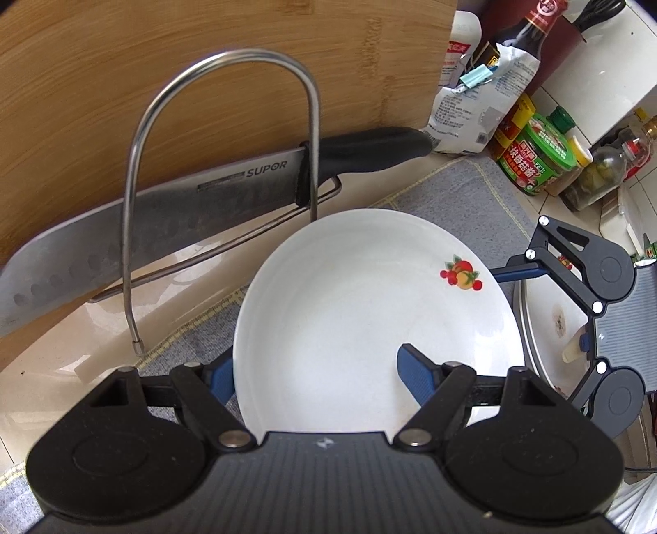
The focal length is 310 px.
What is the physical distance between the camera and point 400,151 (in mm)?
188

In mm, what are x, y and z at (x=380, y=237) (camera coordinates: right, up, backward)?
(32, 22, -176)

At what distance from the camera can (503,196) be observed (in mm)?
310

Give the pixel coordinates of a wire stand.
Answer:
[311, 123]

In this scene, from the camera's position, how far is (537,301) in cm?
26.9

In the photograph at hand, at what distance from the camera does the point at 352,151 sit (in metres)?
0.158

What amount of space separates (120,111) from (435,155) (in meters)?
0.309

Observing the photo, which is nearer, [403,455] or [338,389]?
[403,455]

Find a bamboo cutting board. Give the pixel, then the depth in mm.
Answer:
(122, 82), 70 mm

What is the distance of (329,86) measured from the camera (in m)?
0.137

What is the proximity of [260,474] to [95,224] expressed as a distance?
99 millimetres

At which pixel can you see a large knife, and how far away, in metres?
[164,214], 0.111 metres

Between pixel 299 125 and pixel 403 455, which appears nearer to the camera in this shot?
pixel 403 455

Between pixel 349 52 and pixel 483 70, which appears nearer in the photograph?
pixel 349 52

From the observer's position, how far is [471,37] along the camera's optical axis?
0.222m

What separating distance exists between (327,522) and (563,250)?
0.217 metres

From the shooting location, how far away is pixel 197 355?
16.8cm

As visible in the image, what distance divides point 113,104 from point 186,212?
5.7cm

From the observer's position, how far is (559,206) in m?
0.375

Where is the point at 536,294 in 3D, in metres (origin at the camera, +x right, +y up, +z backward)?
(0.228, -0.021, -0.273)
